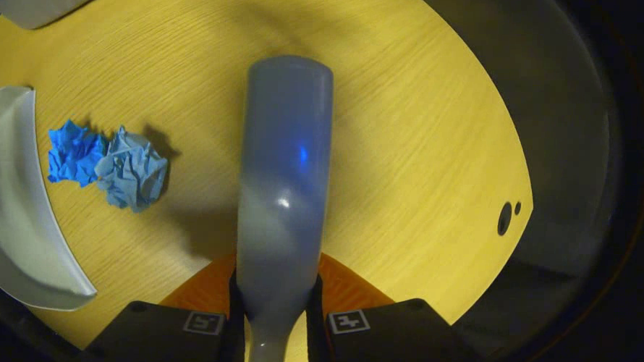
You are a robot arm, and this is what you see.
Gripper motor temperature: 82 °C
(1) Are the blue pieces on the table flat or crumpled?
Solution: The blue pieces are crumpled up.
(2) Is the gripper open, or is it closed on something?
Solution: The gripper is closed on a smooth grey handle-like object.
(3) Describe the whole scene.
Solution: A gripper with orange and black parts holds a smooth, rounded grey object above a yellowish wooden surface. Two crumpled blue pieces, one brighter than the other, lie on the left, next to a pale grey curved object at the edge of the view. The area beyond the surface on the right is dark grey.
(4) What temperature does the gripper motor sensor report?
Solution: 82 °C
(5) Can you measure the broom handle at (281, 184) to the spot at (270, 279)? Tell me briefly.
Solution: About 0.046 m, straight-line.
